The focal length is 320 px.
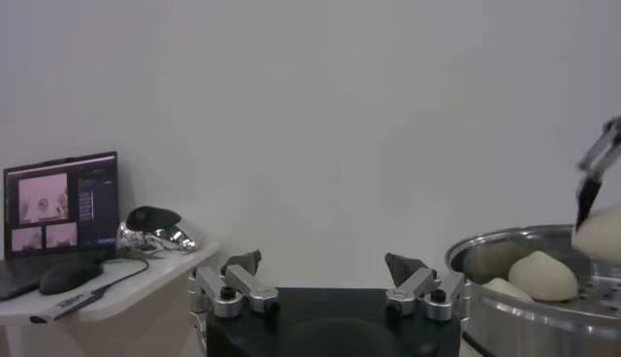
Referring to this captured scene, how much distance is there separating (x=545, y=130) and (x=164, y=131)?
0.84 m

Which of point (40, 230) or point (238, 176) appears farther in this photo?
point (40, 230)

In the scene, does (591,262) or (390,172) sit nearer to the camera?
(591,262)

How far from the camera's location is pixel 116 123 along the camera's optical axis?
81.7 centimetres

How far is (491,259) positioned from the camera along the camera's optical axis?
0.46 metres

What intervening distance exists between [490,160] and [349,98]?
0.32 metres

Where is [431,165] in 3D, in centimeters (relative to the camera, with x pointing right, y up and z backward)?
(25.0, 3.0, -66.8)

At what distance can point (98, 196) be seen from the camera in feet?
2.62

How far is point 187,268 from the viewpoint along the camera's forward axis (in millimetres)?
637

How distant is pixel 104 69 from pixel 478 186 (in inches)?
36.97

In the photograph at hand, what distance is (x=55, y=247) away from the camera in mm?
814

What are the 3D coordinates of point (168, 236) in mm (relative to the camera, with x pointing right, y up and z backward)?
(-316, -124, -699)

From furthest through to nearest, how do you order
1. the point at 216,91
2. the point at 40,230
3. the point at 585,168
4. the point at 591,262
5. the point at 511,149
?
the point at 40,230, the point at 216,91, the point at 511,149, the point at 591,262, the point at 585,168

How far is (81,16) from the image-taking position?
31.85 inches

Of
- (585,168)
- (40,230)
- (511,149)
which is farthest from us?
(40,230)

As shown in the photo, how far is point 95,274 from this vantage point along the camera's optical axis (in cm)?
59.7

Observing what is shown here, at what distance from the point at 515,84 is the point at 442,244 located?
352 mm

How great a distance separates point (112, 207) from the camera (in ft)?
2.59

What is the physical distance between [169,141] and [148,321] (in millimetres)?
482

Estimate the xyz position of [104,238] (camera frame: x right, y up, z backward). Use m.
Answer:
(-0.518, -0.145, -0.787)

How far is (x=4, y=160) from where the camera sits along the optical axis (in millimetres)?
900

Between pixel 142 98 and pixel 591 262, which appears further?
pixel 142 98

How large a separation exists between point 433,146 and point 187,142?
569 millimetres
